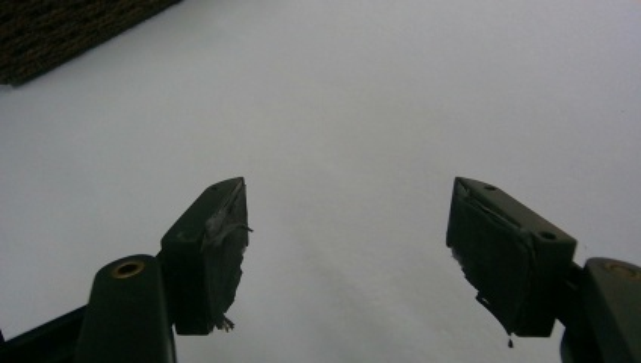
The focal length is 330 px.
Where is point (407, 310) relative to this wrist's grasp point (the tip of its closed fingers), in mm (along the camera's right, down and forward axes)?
(37, 61, 58)

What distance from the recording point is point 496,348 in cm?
16.0

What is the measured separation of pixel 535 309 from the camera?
0.229 ft

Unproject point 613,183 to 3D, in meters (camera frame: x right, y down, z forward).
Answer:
(0.178, 0.002, 0.199)

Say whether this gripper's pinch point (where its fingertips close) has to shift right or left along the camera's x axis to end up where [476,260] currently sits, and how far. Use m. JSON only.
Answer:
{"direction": "right", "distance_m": 0.032}

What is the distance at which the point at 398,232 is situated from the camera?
19.1cm

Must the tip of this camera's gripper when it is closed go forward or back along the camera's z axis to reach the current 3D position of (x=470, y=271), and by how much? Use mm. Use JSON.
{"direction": "back", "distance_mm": 24}

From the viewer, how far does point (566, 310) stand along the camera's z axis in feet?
0.221

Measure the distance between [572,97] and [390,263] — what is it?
183 millimetres

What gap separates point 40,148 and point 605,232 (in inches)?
14.59

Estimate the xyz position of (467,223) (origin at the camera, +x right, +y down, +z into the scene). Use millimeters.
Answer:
(40, 11, 89)

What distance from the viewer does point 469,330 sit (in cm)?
16.5

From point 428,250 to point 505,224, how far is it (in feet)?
0.380

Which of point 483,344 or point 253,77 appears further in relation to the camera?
point 253,77

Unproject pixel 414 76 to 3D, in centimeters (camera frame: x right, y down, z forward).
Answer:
(7.2, -7.9, 24.9)

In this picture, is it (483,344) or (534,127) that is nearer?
(483,344)

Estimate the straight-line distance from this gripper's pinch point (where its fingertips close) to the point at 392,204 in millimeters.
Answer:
94

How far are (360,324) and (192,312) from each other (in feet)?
0.388

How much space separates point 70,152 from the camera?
0.761ft

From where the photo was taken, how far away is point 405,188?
20.4 centimetres

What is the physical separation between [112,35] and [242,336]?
0.278 meters

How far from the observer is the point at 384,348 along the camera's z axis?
16.3 centimetres

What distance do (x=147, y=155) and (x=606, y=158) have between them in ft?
0.994

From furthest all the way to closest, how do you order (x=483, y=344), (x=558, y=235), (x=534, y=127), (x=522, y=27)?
(x=522, y=27) > (x=534, y=127) > (x=483, y=344) > (x=558, y=235)

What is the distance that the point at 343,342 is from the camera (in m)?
0.165

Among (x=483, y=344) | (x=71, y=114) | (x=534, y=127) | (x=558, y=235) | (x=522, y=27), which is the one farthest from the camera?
(x=522, y=27)
